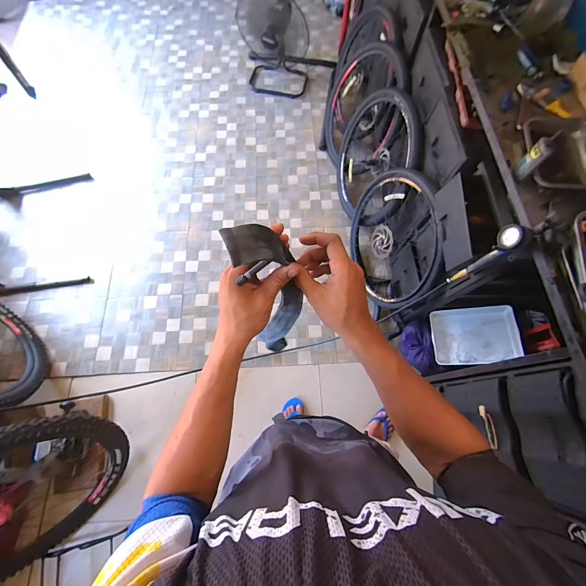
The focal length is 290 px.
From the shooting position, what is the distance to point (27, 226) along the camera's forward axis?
1758mm

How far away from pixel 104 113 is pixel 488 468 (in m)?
2.595

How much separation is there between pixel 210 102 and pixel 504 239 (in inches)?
84.97

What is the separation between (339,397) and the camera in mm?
1420

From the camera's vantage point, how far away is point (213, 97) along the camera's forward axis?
2.124 metres

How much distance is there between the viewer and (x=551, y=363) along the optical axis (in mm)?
725

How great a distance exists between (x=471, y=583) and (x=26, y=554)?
5.537 ft

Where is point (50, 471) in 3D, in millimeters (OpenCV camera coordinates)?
(-909, 667, 1098)

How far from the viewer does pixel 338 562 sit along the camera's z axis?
20.0cm

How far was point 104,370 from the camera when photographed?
144.2cm

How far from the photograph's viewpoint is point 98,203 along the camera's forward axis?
1.787 meters

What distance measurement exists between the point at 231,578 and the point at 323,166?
2020 mm

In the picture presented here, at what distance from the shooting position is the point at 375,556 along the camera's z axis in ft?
0.694

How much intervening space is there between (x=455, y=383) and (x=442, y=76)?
1204 millimetres

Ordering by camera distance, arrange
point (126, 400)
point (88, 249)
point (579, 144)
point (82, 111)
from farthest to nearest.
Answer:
point (82, 111), point (88, 249), point (126, 400), point (579, 144)

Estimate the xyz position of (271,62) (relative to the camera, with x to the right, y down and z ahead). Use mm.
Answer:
(-162, -1701, 2169)

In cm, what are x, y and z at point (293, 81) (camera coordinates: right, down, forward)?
(0.1, -158.0, 219.3)

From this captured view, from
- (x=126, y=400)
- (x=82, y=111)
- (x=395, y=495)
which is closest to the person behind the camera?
(x=395, y=495)

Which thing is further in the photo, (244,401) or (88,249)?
(88,249)

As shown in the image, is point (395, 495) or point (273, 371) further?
point (273, 371)

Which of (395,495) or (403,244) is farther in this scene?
(403,244)

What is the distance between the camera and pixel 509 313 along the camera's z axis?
133.3cm

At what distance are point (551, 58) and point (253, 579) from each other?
148.2 centimetres
